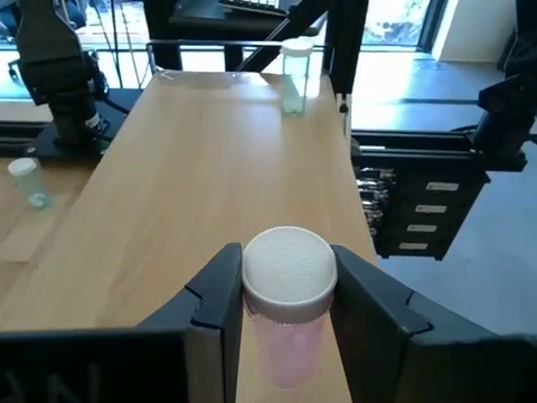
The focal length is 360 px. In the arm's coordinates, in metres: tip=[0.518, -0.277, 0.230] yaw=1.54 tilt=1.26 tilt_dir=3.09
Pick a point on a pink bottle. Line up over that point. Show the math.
Pink bottle: pixel (288, 302)
Where the gripper would land: (289, 268)
Offset right in the picture ≈ -0.001 m
Offset up in the picture ≈ -0.017 m
Picture right, in the arm's axes = (cos(yaw), sin(yaw)) = (cos(1.54), sin(1.54)) = (0.031, 1.000)
Picture up, in the arm's axes = (-sin(yaw), cos(yaw)) = (-1.000, 0.031)
Move = offset right * picture right + offset up * picture up = -0.001 * (0.031, 1.000) + (-0.017) * (-1.000, 0.031) = (0.017, -0.002) m
New position = tip + move = (0.518, -0.277) + (0.017, -0.002) = (0.535, -0.279) m
Distance to move = sqrt(0.017^2 + (-0.002)^2) = 0.017 m
Lined up to begin with (within 0.02 m)? 0.017 < 0.02, so yes
